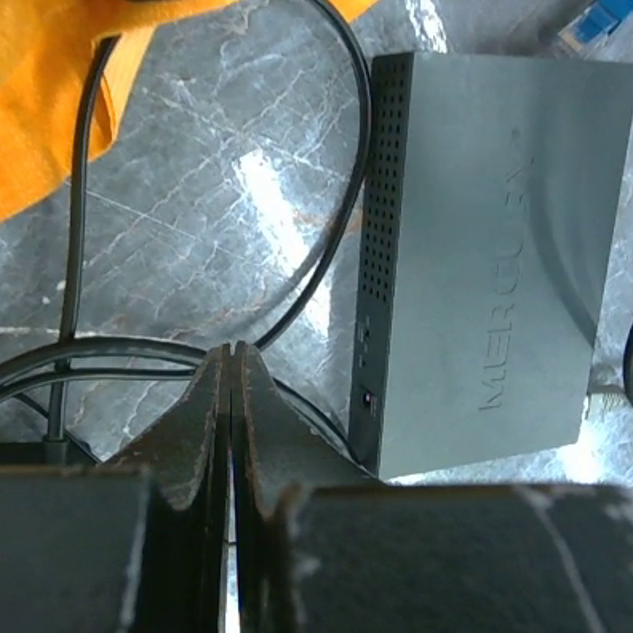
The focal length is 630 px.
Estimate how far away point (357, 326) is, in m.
0.247
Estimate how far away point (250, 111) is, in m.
0.216
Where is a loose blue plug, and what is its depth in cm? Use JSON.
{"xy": [614, 7], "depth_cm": 23.2}
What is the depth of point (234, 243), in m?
0.227
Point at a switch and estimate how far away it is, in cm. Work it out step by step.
Position in the image: (501, 251)
Opposite edges: (477, 462), (506, 58)
Apparent size = sqrt((506 - 477)^2 + (462 - 58)^2) = 405 px
Physical size ≈ 15.7 cm
Depth = focal length * physical size / apparent size = 630 * 15.7 / 405 = 24.4 cm
